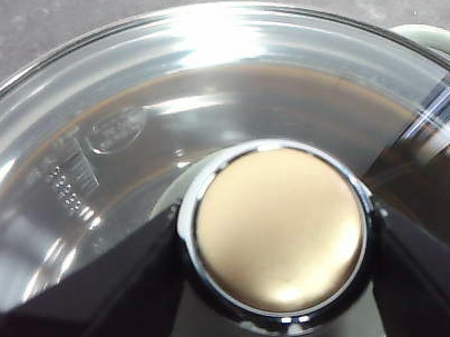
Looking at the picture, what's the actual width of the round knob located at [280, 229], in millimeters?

About 35 millimeters.

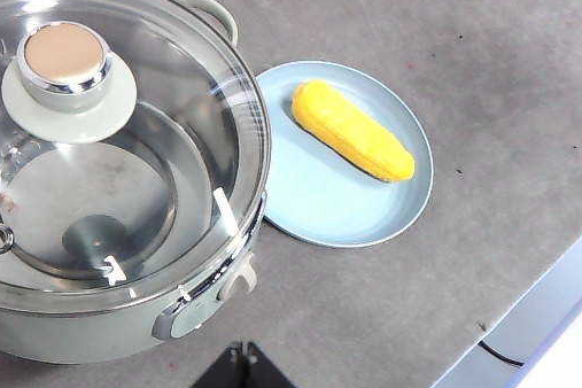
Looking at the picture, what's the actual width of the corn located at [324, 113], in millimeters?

About 45 millimeters.

